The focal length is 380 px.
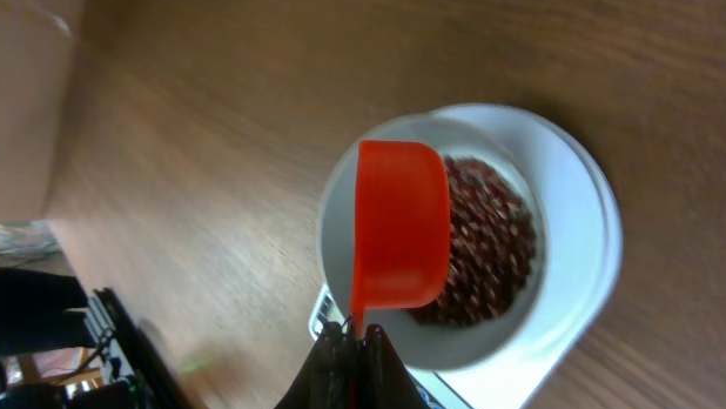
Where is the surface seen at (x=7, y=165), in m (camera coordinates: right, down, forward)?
(-0.690, -0.076, 0.727)

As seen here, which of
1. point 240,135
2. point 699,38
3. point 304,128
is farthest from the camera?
point 240,135

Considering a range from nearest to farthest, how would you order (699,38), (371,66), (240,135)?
(699,38) → (371,66) → (240,135)

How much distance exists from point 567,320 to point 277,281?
253mm

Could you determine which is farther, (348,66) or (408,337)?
(348,66)

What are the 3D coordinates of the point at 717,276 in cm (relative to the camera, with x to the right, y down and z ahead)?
(16.9, 3.4, 18.2)

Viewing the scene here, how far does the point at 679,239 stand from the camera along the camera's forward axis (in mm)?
190

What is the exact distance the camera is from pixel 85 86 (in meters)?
0.673

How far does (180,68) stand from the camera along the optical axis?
479 mm

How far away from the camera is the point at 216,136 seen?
42.8 centimetres

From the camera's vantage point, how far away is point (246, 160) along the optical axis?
1.295ft

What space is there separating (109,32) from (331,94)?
1.704ft

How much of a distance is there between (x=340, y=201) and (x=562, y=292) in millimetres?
123

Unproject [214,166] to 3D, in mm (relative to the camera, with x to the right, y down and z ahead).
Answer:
(-168, -43, 428)

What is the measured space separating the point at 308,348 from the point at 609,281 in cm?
24.2

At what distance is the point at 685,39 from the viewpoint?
7.55 inches

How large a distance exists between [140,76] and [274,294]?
40.4 cm

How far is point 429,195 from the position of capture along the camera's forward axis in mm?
129

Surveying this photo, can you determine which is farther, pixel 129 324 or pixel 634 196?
pixel 129 324

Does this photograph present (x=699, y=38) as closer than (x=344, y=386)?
No

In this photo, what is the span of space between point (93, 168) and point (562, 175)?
2.352 ft

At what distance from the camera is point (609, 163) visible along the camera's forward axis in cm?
20.9

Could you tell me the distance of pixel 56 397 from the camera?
396 millimetres
